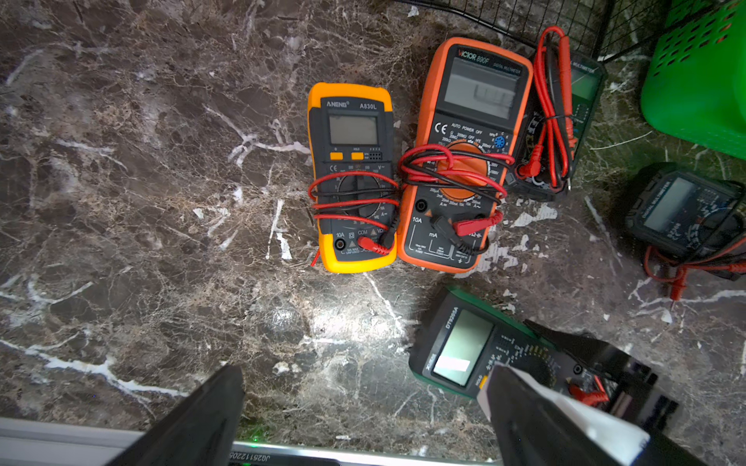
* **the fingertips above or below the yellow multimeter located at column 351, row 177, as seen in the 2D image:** below
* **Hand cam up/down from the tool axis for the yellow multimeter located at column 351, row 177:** up
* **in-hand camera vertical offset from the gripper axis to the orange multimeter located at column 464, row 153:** 48 mm up
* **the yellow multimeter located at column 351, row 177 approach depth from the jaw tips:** 141 mm
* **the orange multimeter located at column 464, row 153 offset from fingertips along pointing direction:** 143 mm
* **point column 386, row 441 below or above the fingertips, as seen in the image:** below
